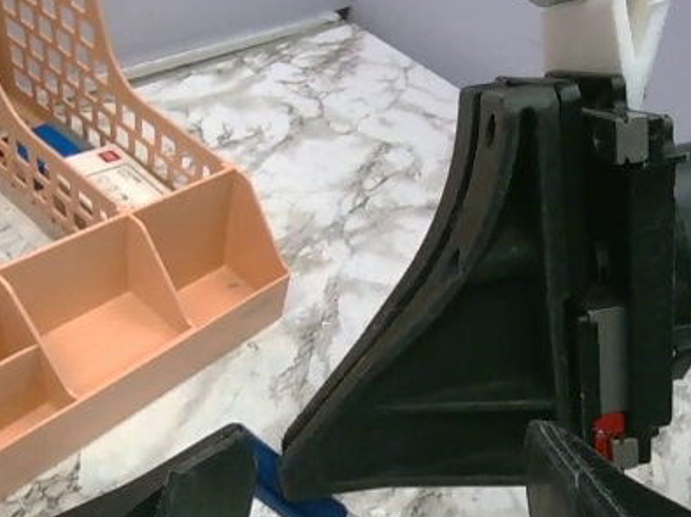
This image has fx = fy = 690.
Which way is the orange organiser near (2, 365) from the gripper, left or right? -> left
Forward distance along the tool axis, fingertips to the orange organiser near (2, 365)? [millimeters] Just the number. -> 132
